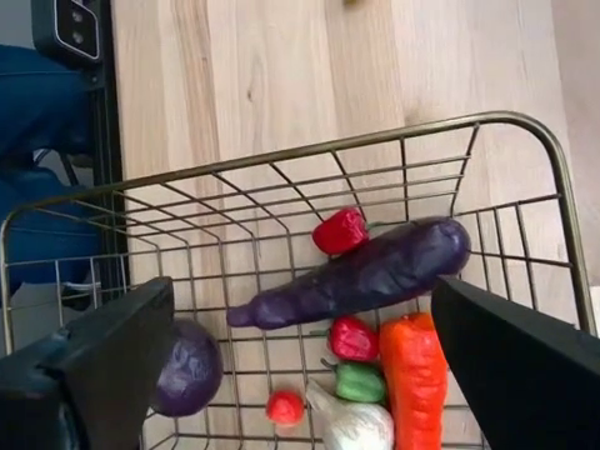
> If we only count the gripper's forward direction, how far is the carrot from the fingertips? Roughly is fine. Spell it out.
Eleven centimetres
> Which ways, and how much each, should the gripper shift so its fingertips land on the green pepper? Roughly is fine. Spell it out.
Right by five centimetres / down by fourteen centimetres / forward by thirteen centimetres
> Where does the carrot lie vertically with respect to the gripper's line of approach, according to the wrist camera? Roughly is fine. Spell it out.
Down by eleven centimetres
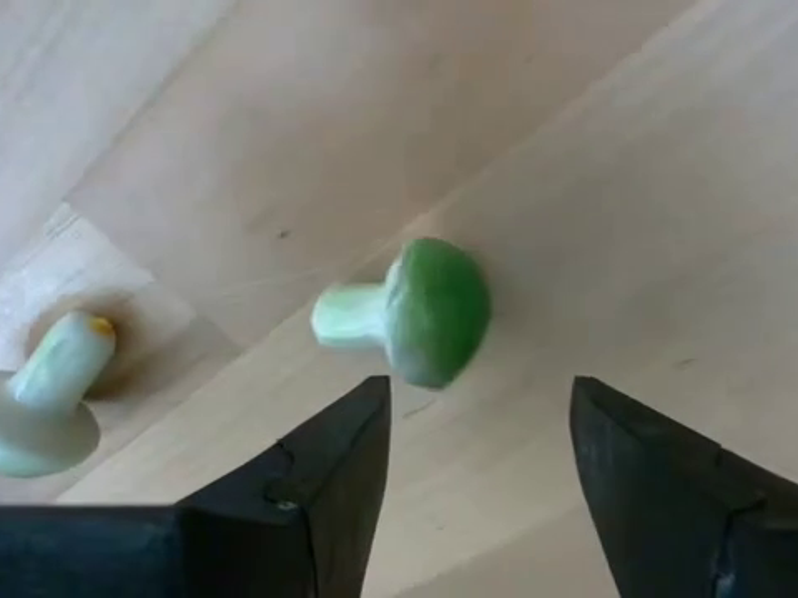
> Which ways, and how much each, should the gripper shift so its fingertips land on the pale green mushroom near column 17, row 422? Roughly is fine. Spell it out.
Left by ten centimetres / down by one centimetre / forward by zero centimetres
